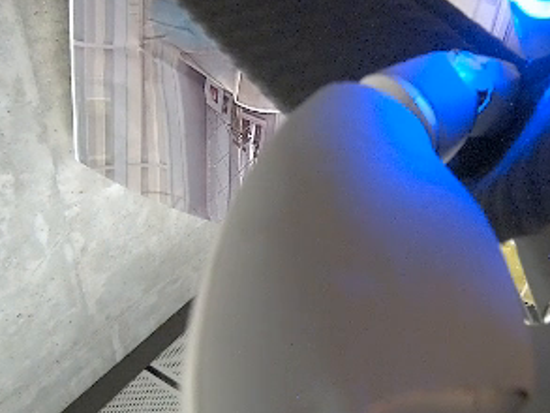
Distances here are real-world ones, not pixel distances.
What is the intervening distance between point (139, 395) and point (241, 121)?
99.2 cm

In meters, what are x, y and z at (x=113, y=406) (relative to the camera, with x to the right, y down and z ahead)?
(-0.454, 0.554, 1.415)

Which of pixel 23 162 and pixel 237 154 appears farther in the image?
pixel 23 162

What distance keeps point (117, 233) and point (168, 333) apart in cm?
46.8

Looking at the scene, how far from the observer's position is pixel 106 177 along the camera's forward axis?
1.192 m

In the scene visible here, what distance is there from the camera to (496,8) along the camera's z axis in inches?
19.49

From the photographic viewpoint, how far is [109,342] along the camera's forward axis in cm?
144.7

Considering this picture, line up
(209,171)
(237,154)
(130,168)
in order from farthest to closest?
(130,168), (209,171), (237,154)

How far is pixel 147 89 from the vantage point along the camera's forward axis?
3.227 feet

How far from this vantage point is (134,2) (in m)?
0.894

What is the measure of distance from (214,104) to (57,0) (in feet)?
1.131

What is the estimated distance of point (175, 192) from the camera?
3.532ft

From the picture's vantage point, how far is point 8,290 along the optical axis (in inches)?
43.66

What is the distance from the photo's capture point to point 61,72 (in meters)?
1.001

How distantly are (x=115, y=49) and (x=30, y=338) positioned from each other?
2.291ft

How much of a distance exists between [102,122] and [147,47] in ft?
0.579

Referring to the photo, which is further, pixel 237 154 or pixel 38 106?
pixel 38 106

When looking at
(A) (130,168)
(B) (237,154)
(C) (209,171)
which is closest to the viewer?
(B) (237,154)

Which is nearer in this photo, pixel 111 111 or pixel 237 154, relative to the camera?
pixel 237 154

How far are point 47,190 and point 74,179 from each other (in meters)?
0.059

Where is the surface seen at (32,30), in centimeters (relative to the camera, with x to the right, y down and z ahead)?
(-41.8, -29.4, 93.1)

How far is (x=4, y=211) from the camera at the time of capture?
1030mm

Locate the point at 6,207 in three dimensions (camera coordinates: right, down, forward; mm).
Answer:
(-513, 5, 1029)
